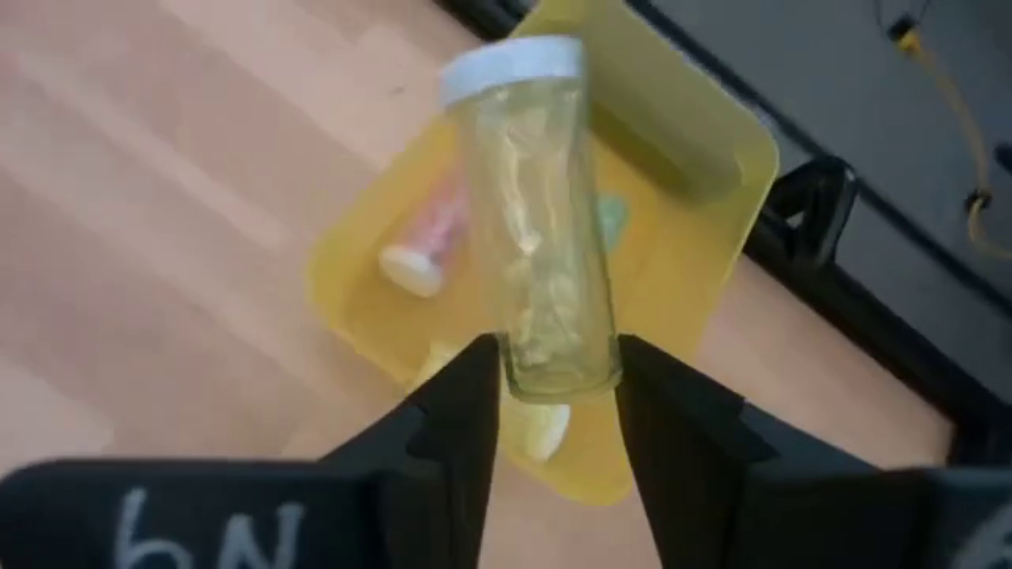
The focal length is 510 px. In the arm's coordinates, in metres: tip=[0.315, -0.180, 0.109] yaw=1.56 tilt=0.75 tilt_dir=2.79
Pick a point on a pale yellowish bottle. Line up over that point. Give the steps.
Pale yellowish bottle: at (530, 223)
Going straight down, the gripper lands at: (552, 370)
Gap right in the image ≈ -0.011 m
Gap up in the image ≈ 0.025 m
Image right, in the arm's axes = (cos(yaw), sin(yaw)) = (cos(1.56), sin(1.56)) = (0.011, 1.000)
Image up, in the arm's axes = (-sin(yaw), cos(yaw)) = (-1.000, 0.011)
Move = gap right × image right + gap up × image up = -0.011 × (0.011, 1.000) + 0.025 × (-1.000, 0.011) = (-0.025, -0.011) m
Goal = tip + move = (0.315, -0.180) + (-0.025, -0.011) = (0.290, -0.191) m
Distance to move = √((-0.025)² + (-0.011)²) = 0.027 m
Already lined up (within 0.02 m)? 0.027 ≥ 0.02, so no
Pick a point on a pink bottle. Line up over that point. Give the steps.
Pink bottle: at (429, 244)
Going straight down, the gripper lands at: (552, 370)
Gap right in the image ≈ -0.015 m
Gap up in the image ≈ 0.066 m
Image right, in the arm's axes = (cos(yaw), sin(yaw)) = (cos(1.56), sin(1.56)) = (0.011, 1.000)
Image up, in the arm's axes = (-sin(yaw), cos(yaw)) = (-1.000, 0.011)
Move = gap right × image right + gap up × image up = -0.015 × (0.011, 1.000) + 0.066 × (-1.000, 0.011) = (-0.066, -0.014) m
Goal = tip + move = (0.315, -0.180) + (-0.066, -0.014) = (0.249, -0.194) m
Distance to move = √((-0.066)² + (-0.014)²) = 0.067 m
Already lined up (within 0.02 m)? 0.067 ≥ 0.02, so no
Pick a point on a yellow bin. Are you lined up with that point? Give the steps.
Yellow bin: at (696, 176)
Going straight down, the gripper lands at: (552, 370)
Gap right in the image ≈ 0.124 m
Gap up in the image ≈ 0.125 m
Image right, in the arm's axes = (cos(yaw), sin(yaw)) = (cos(1.56), sin(1.56)) = (0.011, 1.000)
Image up, in the arm's axes = (-sin(yaw), cos(yaw)) = (-1.000, 0.011)
Move = gap right × image right + gap up × image up = 0.124 × (0.011, 1.000) + 0.125 × (-1.000, 0.011) = (-0.124, 0.125) m
Goal = tip + move = (0.315, -0.180) + (-0.124, 0.125) = (0.191, -0.055) m
Distance to move = √((-0.124)² + 0.125²) = 0.176 m
Lined up (within 0.02 m)? 0.176 ≥ 0.02, so no
